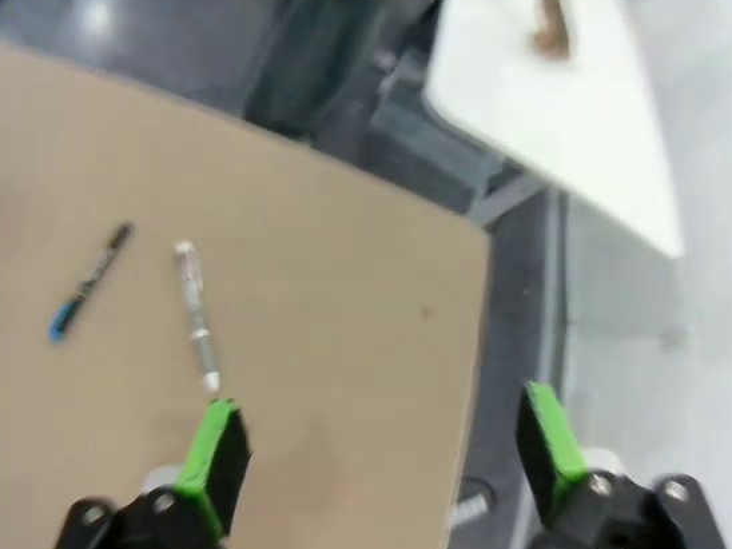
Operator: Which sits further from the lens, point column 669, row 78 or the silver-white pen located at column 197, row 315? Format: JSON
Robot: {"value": "point column 669, row 78"}
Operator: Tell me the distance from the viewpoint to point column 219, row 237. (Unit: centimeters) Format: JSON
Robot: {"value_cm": 46.9}
